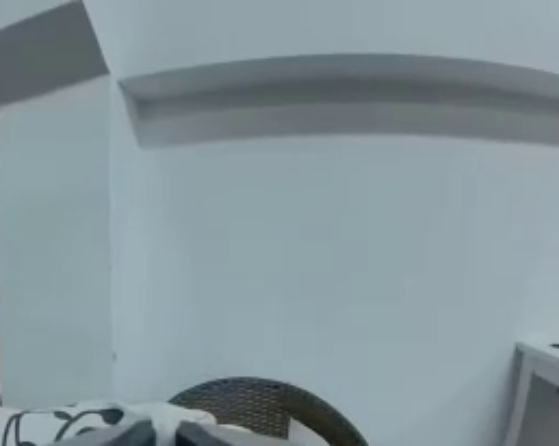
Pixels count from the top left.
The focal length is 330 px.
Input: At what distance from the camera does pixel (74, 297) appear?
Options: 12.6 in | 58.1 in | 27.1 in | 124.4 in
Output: 27.1 in
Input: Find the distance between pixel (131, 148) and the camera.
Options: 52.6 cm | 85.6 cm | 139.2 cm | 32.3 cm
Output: 85.6 cm
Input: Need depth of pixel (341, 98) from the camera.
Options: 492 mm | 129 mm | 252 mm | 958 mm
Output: 958 mm
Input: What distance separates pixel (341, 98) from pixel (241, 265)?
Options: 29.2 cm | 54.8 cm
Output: 54.8 cm
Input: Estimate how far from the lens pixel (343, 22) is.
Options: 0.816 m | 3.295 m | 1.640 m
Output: 0.816 m
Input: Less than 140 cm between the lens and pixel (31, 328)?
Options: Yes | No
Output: Yes
